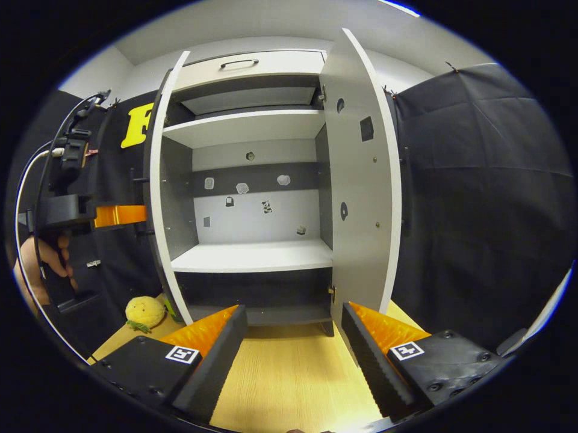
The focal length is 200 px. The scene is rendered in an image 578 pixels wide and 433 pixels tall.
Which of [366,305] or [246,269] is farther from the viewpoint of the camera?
[246,269]

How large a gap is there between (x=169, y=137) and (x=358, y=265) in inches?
26.38

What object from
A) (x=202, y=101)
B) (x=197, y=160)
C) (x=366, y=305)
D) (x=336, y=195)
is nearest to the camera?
(x=366, y=305)

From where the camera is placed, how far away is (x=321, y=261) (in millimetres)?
496

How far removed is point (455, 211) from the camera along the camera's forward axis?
26.60 inches

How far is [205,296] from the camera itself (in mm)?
626

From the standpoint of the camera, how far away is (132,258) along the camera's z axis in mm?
776

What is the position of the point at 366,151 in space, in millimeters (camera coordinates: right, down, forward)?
(114, -109, 253)

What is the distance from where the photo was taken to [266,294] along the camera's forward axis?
26.05 inches

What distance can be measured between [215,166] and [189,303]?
0.60 meters

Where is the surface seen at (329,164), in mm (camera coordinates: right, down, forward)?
(116, -173, 535)

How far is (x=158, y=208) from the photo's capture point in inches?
15.97

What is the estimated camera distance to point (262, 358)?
0.43 metres

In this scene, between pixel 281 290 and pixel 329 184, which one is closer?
pixel 329 184

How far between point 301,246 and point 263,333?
0.39m

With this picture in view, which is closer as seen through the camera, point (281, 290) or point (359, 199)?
point (359, 199)

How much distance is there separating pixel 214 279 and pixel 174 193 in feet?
1.49

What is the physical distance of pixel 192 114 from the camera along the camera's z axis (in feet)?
2.04

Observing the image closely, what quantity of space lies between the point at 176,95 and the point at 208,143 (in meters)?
0.27

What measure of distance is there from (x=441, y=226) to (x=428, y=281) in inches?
14.37

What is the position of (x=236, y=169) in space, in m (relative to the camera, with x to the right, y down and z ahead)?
(-0.203, -0.207, 0.705)

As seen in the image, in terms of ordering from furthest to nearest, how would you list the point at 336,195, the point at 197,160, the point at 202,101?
the point at 197,160
the point at 202,101
the point at 336,195

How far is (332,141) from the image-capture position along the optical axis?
41.3 cm
